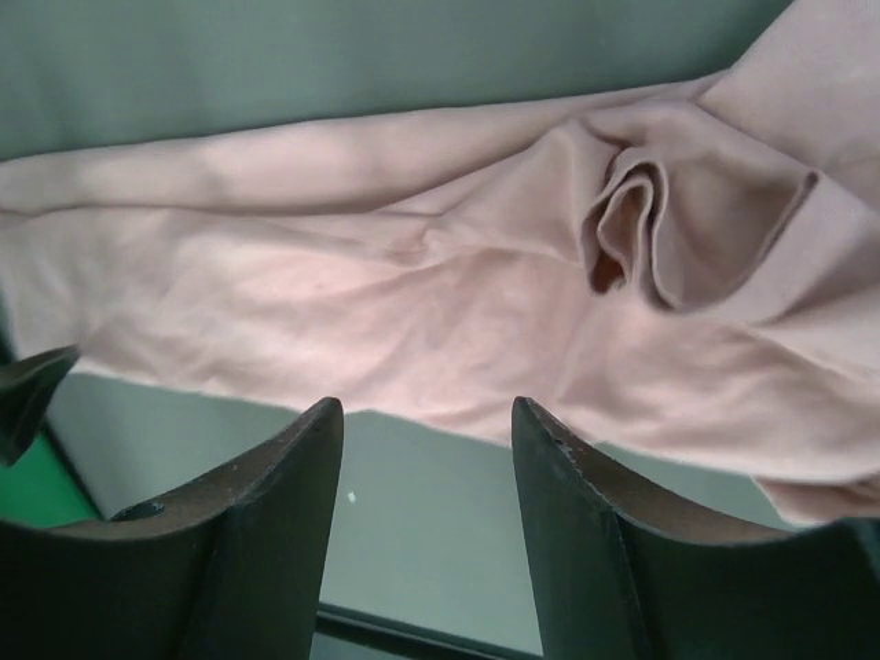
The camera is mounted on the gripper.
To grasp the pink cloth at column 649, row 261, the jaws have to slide right.
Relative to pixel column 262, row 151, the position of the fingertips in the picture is lower.
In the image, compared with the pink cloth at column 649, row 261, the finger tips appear lower.
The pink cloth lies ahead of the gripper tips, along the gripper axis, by 7 centimeters.
